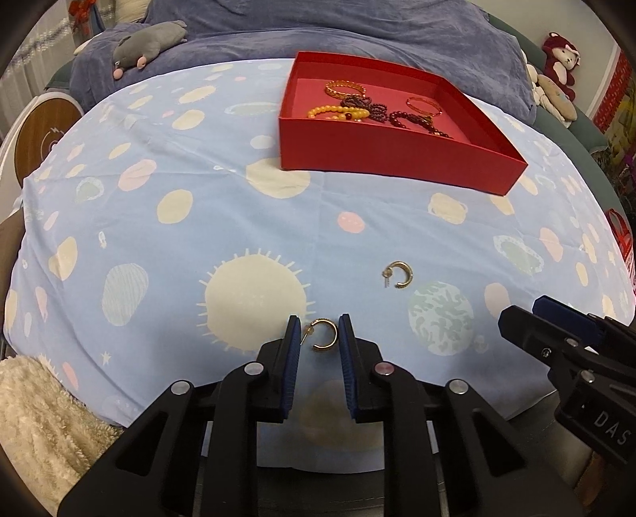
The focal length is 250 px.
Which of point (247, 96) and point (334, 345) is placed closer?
point (334, 345)

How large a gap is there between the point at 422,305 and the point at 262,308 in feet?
0.32

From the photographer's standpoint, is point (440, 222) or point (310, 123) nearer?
point (310, 123)

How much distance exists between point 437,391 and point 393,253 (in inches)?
4.11

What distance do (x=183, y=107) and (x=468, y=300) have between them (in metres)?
0.39

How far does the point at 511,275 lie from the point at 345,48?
36.27 inches

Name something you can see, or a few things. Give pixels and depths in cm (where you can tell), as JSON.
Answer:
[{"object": "grey plush toy", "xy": [147, 43]}, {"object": "round wooden-topped stand", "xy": [43, 139]}, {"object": "gold hoop earring", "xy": [324, 336]}, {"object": "red tray", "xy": [398, 159], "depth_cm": 18.0}]

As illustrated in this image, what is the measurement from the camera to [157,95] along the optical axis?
0.946ft

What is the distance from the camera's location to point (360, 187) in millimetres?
188

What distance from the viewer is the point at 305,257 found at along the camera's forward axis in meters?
0.15

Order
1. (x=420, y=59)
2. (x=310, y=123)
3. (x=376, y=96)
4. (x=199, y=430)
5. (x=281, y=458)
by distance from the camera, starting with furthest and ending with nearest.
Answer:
1. (x=420, y=59)
2. (x=376, y=96)
3. (x=310, y=123)
4. (x=281, y=458)
5. (x=199, y=430)

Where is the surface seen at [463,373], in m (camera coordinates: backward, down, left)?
(-0.121, 0.071, -0.090)

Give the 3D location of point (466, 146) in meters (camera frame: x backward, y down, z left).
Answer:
(-0.160, -0.092, -0.122)

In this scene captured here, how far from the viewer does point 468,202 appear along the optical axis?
0.639 feet

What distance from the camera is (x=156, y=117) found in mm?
244

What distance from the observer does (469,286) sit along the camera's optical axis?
0.15m

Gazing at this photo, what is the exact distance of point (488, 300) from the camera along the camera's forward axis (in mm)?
147

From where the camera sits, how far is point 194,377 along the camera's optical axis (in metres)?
0.11
